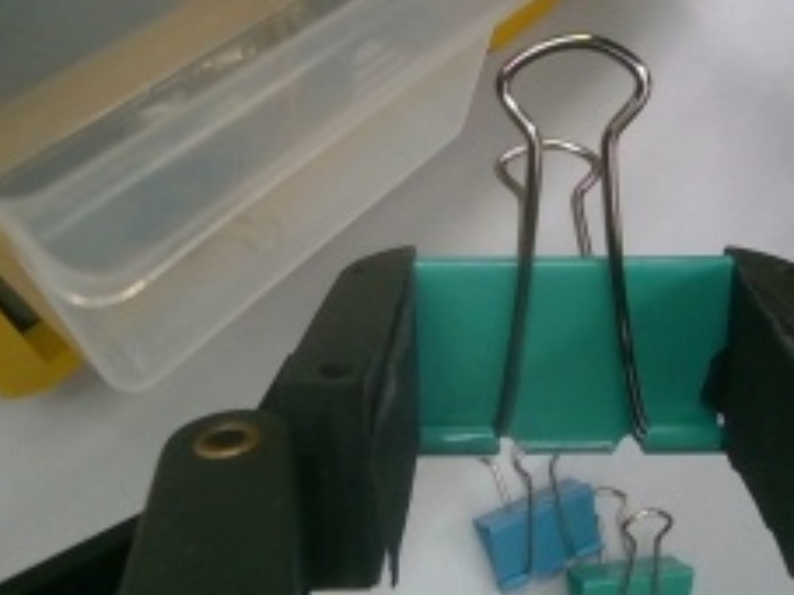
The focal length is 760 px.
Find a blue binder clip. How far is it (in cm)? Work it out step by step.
Location: (540, 533)
Edges: (514, 456), (556, 571)
Span in the image = √((556 − 514)² + (571 − 456)²) = 122 px
Actual span ≈ 4.4 cm
Distance from the camera = focal length × actual span / span in the image = 760 × 4.4 / 122 = 27.4 cm
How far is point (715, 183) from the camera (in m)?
0.38
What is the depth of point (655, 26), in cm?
43.2
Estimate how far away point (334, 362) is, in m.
0.07
